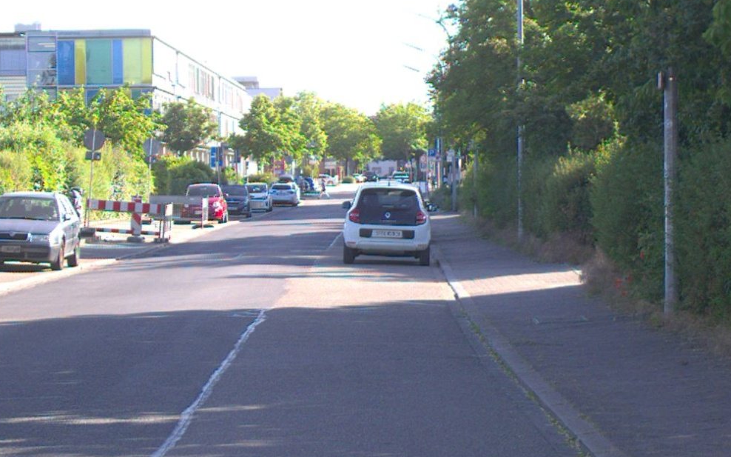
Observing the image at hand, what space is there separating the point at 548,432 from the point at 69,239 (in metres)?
33.3

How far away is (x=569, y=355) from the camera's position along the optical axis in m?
20.3

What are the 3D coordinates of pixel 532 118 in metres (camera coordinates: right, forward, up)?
(4.06, 61.92, 2.67)

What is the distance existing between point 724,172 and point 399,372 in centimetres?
481

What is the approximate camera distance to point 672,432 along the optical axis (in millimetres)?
14433

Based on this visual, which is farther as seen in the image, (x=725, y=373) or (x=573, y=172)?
(x=573, y=172)

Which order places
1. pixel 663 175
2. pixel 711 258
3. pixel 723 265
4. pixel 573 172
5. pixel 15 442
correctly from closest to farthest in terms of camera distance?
1. pixel 15 442
2. pixel 723 265
3. pixel 711 258
4. pixel 663 175
5. pixel 573 172

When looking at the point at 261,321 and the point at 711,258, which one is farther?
the point at 261,321

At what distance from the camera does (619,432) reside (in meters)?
14.6

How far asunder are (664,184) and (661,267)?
1.27m

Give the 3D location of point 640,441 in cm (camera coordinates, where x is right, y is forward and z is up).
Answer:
(153, 1416, -117)

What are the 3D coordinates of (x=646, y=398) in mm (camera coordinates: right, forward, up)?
(1819, 16515, -1091)

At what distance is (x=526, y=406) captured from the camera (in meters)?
16.4

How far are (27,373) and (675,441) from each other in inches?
261

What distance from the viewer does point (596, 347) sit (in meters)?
20.9

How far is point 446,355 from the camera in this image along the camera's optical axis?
68.2ft

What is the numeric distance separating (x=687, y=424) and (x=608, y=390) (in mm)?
2279

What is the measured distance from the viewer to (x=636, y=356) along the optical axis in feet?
65.8

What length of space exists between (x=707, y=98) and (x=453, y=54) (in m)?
40.4

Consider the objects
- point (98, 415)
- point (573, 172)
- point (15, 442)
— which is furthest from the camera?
point (573, 172)

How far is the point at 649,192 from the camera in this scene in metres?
28.8

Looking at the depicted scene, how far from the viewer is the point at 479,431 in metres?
14.8

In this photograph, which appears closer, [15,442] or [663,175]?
[15,442]
